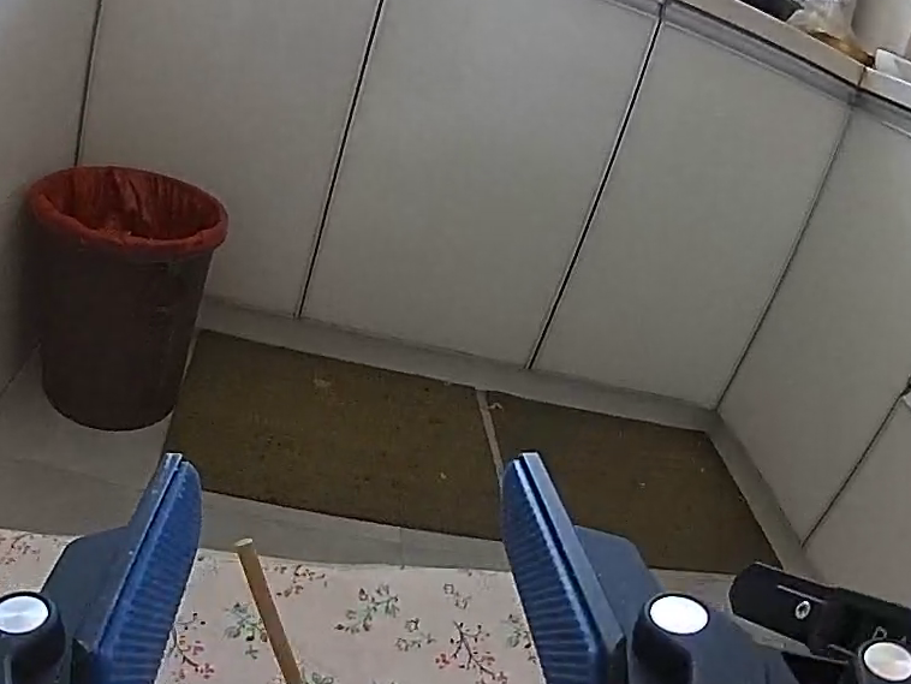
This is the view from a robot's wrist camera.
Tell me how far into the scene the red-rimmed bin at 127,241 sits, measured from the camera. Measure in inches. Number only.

32.7

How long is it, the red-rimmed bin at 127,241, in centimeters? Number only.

37.1

